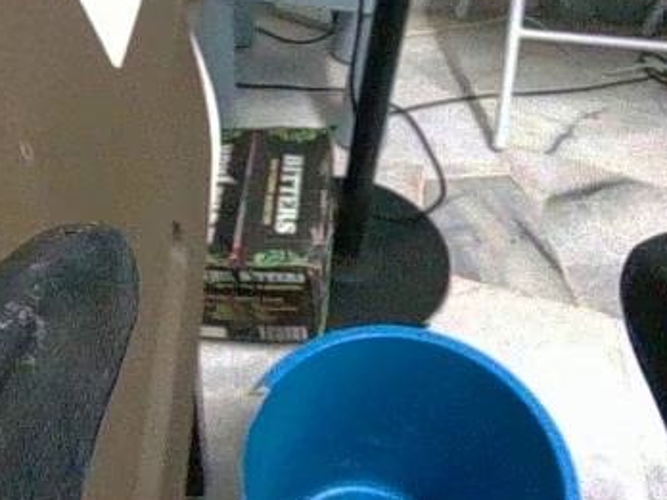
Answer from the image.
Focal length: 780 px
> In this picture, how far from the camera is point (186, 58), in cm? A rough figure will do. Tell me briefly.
In camera coordinates, point (186, 58) has a depth of 33 cm.
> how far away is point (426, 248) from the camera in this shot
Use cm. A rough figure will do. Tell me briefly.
Along the camera's viewing axis, point (426, 248) is 109 cm out.
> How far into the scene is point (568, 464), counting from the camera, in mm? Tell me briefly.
In this image, the depth of point (568, 464) is roughly 626 mm.
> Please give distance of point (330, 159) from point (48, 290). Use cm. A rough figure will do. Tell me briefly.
Point (330, 159) and point (48, 290) sit about 90 cm from each other.
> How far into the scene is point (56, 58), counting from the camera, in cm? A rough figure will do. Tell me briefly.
The z-distance from the camera to point (56, 58) is 21 cm.
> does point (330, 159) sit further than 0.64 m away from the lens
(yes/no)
Yes
